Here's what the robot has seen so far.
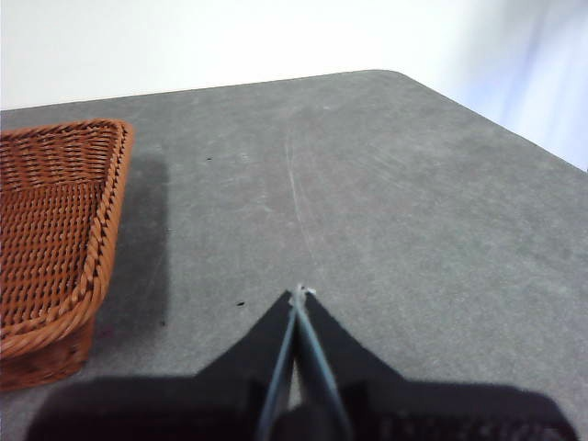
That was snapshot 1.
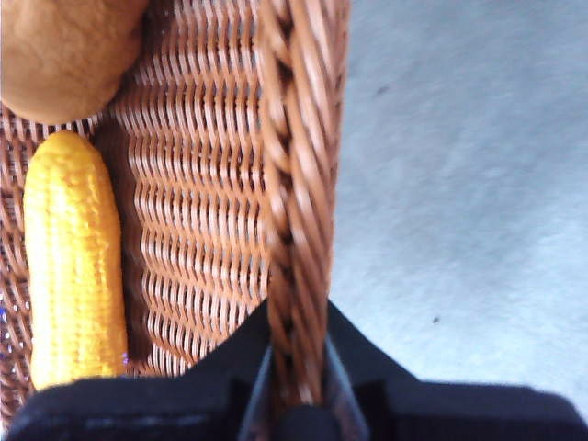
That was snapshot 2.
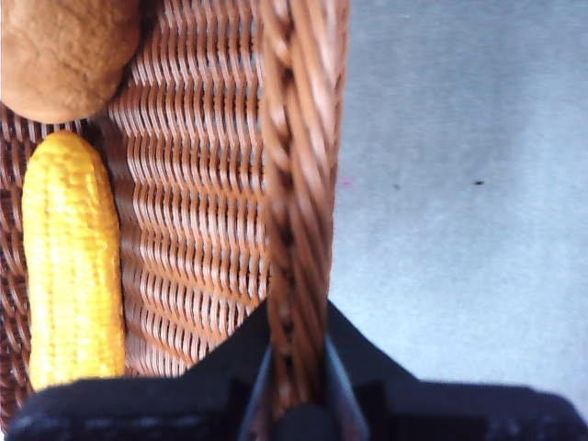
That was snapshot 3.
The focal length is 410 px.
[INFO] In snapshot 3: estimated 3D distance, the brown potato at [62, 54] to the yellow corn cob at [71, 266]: 9.1cm
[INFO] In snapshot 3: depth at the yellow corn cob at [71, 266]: 18.9cm
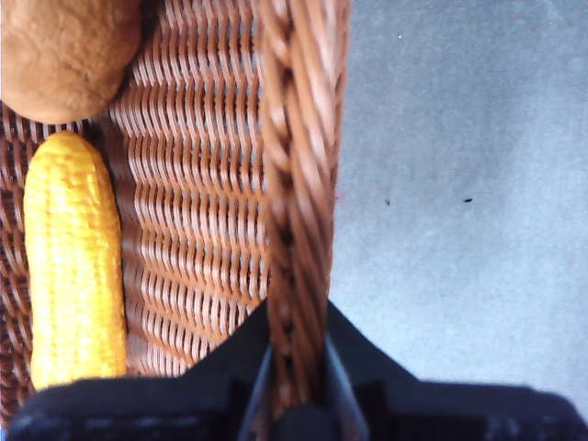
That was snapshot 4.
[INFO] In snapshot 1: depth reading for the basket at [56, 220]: 36.2cm
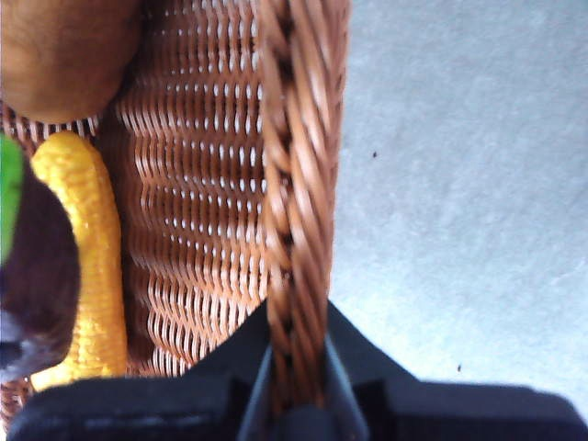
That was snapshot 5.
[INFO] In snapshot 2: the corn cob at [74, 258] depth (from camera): 18.4cm
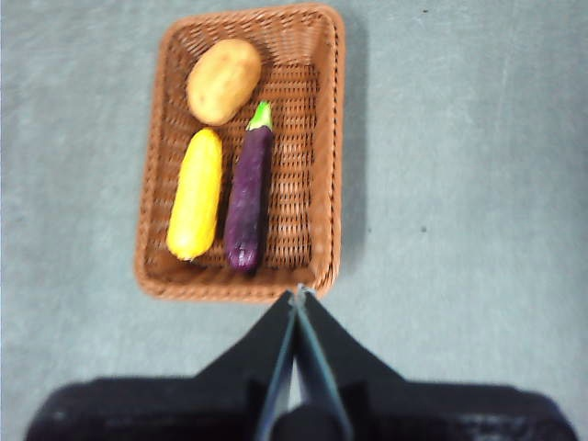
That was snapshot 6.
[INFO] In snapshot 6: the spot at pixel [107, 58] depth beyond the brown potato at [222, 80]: 11.3cm
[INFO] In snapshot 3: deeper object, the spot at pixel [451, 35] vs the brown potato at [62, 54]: the spot at pixel [451, 35]
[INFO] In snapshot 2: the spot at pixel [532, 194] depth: 26.8cm
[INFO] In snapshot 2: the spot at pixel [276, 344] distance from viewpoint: 9.4cm
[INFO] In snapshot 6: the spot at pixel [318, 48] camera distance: 43.3cm
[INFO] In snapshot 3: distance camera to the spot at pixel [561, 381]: 28.0cm
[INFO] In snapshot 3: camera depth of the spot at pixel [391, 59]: 28.4cm
